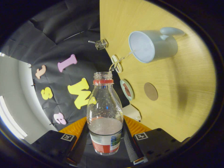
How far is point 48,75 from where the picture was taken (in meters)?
0.811

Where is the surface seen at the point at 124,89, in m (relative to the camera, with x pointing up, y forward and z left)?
(-0.057, 0.665, -0.110)

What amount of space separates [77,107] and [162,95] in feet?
2.980

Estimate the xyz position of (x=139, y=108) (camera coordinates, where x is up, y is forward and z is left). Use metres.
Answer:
(-0.214, 0.548, -0.220)

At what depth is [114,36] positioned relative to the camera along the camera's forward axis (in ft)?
1.298

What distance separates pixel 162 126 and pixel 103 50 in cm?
96.3

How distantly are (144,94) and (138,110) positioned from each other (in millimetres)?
259

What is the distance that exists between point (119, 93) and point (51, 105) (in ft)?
3.294

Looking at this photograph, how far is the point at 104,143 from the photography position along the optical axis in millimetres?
83

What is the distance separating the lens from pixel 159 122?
0.300 meters

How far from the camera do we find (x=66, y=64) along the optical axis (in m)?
0.818

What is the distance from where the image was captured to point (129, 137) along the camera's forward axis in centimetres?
6.7

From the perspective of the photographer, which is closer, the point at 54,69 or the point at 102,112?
the point at 102,112

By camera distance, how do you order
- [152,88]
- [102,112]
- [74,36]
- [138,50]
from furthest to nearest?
1. [74,36]
2. [152,88]
3. [138,50]
4. [102,112]

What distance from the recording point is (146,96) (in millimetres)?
378

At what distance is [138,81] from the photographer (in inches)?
16.03

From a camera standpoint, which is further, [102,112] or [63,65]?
[63,65]
